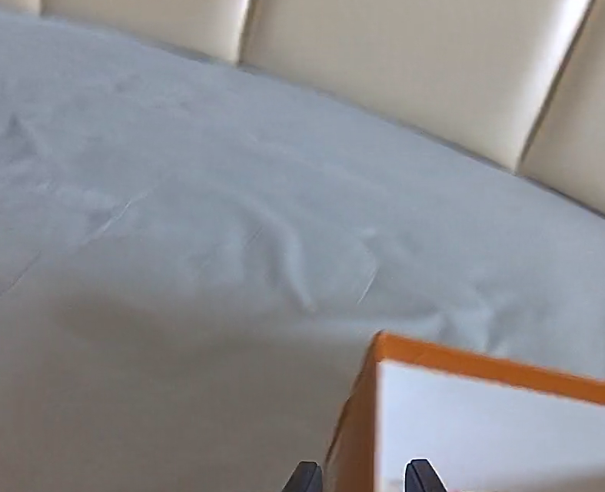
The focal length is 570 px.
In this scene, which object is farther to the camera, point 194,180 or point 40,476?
point 194,180

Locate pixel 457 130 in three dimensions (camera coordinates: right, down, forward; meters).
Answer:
(0.223, -0.175, 0.817)

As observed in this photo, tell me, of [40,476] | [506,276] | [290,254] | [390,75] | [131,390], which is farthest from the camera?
[390,75]

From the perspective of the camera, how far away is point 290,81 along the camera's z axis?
0.883 meters

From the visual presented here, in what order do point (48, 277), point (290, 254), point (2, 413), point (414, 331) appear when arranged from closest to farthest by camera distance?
point (2, 413)
point (48, 277)
point (414, 331)
point (290, 254)

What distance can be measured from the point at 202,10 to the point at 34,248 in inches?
23.10

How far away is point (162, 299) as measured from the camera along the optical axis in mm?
423

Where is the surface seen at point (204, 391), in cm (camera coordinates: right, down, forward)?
(-6.4, 9.1, 35.6)

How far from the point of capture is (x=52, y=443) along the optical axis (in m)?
0.296

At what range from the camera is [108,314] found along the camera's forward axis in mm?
396

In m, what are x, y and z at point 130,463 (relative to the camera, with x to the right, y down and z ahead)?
(-0.100, 0.118, 0.298)

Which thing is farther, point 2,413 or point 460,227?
point 460,227

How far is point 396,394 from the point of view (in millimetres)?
277

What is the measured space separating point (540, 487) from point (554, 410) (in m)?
0.076

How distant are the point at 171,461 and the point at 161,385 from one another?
0.059m

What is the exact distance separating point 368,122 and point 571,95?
11.55 inches

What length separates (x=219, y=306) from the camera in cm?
42.8

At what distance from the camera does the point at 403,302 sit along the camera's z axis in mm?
485

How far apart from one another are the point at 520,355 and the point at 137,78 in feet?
2.122

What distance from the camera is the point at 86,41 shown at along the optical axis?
0.905 metres

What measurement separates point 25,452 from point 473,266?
441mm

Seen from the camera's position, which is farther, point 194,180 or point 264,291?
point 194,180

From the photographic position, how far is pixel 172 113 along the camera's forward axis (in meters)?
0.713
